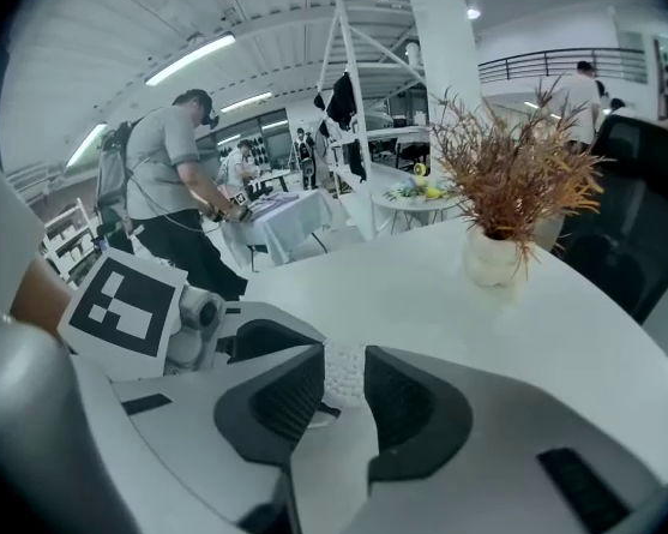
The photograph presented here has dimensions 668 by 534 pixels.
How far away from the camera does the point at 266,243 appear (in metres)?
1.054

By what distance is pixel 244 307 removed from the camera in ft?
0.552

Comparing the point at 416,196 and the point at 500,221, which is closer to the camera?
the point at 500,221

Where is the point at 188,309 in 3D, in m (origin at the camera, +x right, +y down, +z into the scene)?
(-0.102, 0.030, 0.110)

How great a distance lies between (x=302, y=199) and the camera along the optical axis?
3.986 feet

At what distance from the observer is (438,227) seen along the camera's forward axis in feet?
1.244

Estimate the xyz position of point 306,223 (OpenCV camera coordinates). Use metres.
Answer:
(-0.201, -0.308, 1.280)

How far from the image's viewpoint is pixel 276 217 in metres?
1.055

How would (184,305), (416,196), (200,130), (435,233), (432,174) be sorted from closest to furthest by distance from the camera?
(184,305) < (435,233) < (416,196) < (432,174) < (200,130)

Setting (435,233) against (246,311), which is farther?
(435,233)

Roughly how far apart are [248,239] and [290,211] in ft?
1.086

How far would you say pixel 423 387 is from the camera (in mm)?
65

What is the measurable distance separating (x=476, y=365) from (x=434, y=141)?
120.1 cm

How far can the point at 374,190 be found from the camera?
3.473 ft

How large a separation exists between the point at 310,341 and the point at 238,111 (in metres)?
5.814

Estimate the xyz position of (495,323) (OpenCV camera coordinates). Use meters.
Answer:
(0.204, 0.075, 0.177)

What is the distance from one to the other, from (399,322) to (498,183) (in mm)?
201

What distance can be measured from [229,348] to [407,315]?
0.685ft

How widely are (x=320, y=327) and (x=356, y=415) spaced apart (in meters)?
0.122

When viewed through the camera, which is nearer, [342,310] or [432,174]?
[342,310]

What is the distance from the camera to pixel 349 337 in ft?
0.742

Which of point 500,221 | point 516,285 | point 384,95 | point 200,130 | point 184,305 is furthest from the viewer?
point 200,130

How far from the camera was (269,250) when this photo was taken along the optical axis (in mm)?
1069
